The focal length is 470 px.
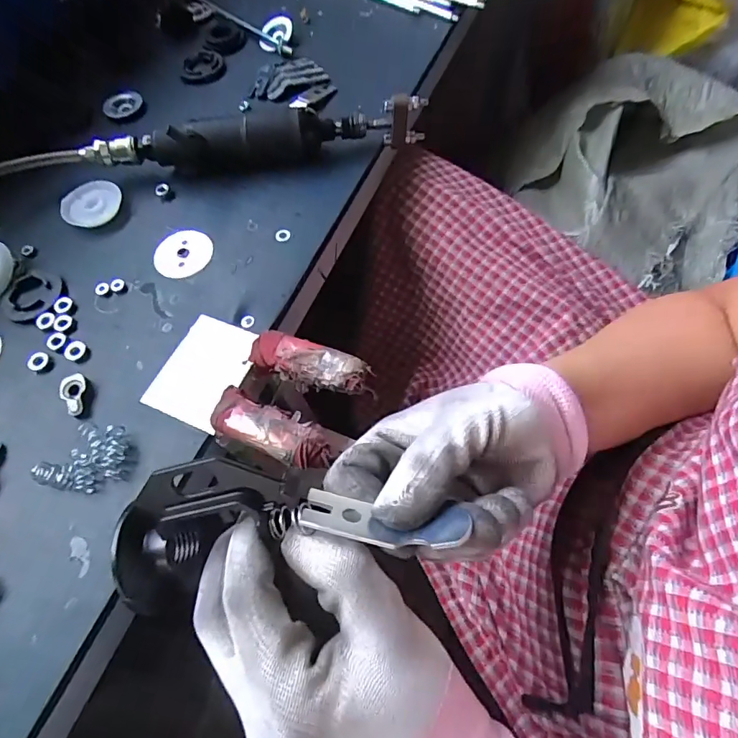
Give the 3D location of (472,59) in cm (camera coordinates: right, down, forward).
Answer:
(11.0, -33.6, 50.8)

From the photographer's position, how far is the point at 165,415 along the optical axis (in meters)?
0.30

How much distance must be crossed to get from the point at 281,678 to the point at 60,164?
436mm

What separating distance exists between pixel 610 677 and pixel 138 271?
398mm

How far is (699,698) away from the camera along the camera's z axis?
0.607ft

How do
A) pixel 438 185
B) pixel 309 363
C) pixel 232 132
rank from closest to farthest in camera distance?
1. pixel 309 363
2. pixel 232 132
3. pixel 438 185

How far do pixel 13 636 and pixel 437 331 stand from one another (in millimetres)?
391

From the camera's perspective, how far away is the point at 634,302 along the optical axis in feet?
1.42

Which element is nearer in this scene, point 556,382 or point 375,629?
point 375,629

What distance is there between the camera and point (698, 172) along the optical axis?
57.5cm

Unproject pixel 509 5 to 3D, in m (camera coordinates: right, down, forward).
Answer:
(0.148, -0.388, 0.501)

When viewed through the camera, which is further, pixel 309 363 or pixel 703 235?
pixel 703 235

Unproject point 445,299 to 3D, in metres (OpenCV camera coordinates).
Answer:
(0.072, -0.067, 0.454)

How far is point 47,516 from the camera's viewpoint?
27.6 centimetres

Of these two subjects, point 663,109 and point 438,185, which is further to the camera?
point 663,109

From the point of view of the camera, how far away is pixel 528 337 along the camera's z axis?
1.374 ft

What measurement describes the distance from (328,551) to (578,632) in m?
0.18

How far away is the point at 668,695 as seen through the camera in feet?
0.64

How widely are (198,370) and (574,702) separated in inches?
11.39

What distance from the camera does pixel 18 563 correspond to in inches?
10.43

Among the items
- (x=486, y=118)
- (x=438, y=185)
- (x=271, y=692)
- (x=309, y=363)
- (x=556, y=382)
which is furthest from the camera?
(x=486, y=118)

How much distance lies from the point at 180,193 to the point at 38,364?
0.599ft

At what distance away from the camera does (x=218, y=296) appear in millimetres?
346
